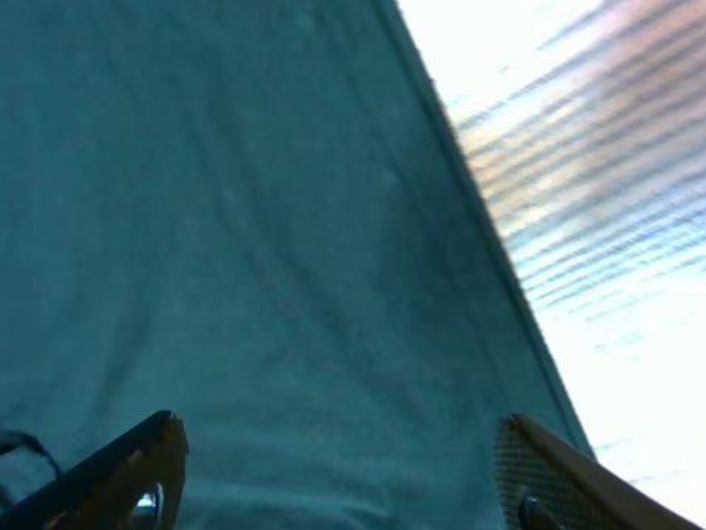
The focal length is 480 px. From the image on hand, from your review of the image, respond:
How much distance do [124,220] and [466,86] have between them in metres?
0.166

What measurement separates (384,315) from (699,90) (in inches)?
4.86

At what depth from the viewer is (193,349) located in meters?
0.248

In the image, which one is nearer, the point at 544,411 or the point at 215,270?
the point at 544,411

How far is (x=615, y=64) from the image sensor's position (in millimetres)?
131

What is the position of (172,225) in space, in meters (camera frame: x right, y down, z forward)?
(-0.082, -0.018, 0.214)

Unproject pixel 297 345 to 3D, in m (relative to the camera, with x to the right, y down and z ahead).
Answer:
(-0.026, 0.037, 0.220)

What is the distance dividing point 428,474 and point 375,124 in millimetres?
164

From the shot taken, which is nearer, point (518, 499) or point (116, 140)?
point (518, 499)

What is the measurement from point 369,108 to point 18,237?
21.9 cm

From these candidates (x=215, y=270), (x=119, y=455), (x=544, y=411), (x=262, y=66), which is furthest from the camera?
(x=215, y=270)

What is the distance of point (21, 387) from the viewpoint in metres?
0.334

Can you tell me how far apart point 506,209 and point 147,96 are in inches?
5.68

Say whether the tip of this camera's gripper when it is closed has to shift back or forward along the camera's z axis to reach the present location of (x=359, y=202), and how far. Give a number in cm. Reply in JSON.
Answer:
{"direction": "forward", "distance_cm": 8.1}

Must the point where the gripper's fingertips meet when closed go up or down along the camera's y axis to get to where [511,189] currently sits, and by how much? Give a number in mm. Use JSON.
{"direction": "up", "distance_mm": 59}

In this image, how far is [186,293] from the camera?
23.1 cm

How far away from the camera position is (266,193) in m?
0.188

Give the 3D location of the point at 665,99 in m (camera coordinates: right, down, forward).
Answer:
(0.085, -0.045, 0.131)

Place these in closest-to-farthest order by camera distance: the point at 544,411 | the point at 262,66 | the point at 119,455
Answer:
the point at 119,455 < the point at 262,66 < the point at 544,411

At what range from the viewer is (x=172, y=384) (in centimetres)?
26.8

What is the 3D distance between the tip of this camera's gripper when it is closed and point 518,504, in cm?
3.5

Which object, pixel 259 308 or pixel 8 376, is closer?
pixel 259 308

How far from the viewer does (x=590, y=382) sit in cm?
17.7

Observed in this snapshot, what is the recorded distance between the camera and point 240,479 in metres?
0.287

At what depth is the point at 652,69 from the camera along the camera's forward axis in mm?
129

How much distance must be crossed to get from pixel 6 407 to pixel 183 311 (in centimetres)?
23.5

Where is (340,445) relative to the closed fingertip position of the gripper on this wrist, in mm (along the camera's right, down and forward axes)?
(-3, 56, 146)
